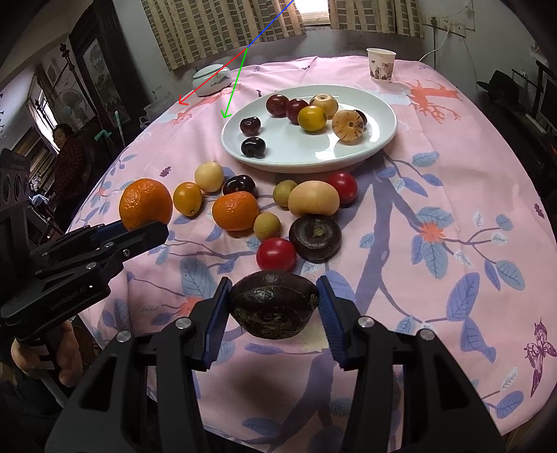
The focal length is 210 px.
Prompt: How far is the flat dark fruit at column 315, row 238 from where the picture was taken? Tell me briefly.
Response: Roughly 0.171 metres from the viewpoint.

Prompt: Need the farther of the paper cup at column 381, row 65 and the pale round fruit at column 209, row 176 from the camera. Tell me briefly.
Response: The paper cup, it's more distant.

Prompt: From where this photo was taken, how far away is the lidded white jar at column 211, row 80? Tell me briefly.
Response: Somewhere near 0.533 metres.

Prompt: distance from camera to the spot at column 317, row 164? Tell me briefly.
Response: It's roughly 0.199 metres from the lens.

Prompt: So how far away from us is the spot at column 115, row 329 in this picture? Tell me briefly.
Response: Somewhere near 0.160 metres.

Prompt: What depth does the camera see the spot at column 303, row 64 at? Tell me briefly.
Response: Maybe 0.535 metres.

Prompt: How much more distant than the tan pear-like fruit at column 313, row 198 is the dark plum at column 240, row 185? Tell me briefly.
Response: 0.046 metres.

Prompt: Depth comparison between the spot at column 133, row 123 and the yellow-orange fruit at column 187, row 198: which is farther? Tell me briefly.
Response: The spot at column 133, row 123 is farther.

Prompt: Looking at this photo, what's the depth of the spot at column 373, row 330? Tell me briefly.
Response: Maybe 0.068 metres.

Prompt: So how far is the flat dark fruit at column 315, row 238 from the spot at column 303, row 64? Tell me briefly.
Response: I'd say 0.647 metres.

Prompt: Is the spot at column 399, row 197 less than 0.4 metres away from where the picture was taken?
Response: yes

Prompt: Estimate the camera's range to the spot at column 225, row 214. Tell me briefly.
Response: Estimated at 0.190 metres.

